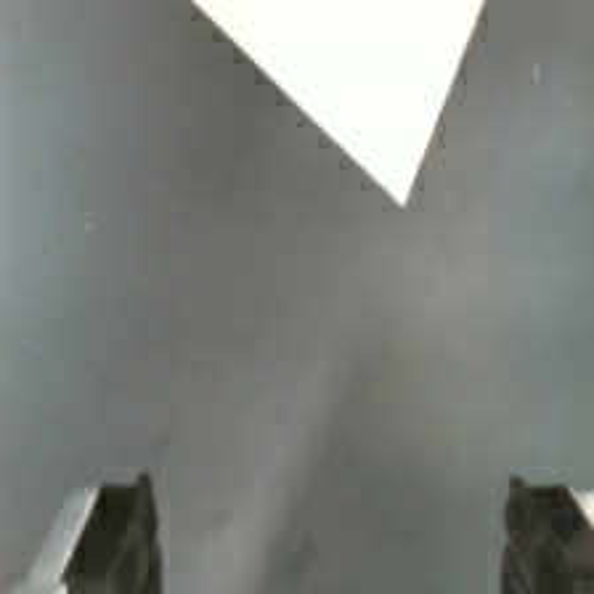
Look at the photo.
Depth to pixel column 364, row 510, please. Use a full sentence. The camera sees pixel column 364, row 510 at a depth of 18.3 centimetres.
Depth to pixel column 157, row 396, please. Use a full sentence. The camera sees pixel column 157, row 396 at a depth of 15.9 centimetres.
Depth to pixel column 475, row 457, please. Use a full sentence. The camera sees pixel column 475, row 457 at a depth of 18.3 centimetres.
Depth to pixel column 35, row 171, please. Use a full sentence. The camera sees pixel column 35, row 171 at a depth of 13.6 centimetres.
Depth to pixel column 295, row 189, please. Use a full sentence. The camera sees pixel column 295, row 189 at a depth of 14.7 centimetres.
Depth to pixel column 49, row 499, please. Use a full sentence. The camera sees pixel column 49, row 499 at a depth of 16.3 centimetres.
